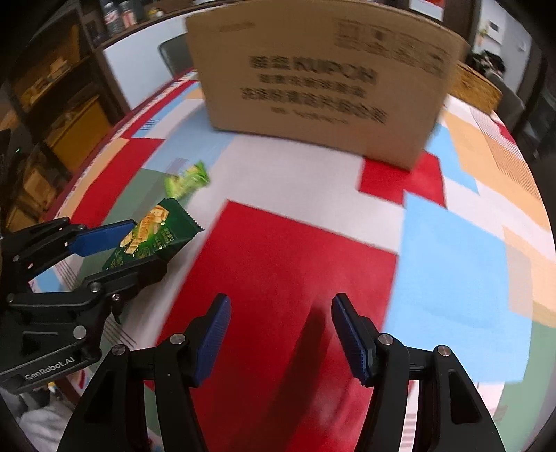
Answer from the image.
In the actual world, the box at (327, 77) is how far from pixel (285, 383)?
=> 22.1 cm
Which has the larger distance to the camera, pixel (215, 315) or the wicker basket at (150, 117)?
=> This image doesn't seem to have a wicker basket in it.
